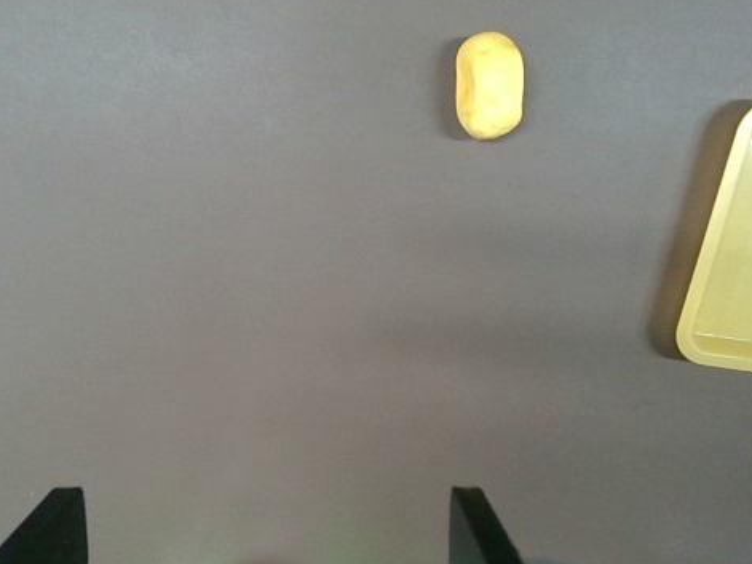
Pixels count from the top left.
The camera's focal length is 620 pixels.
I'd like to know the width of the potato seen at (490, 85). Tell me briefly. Close to 6.1 centimetres.
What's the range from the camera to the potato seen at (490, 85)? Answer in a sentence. It's about 53.6 centimetres away.
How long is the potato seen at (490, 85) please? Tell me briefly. 9.1 centimetres end to end.
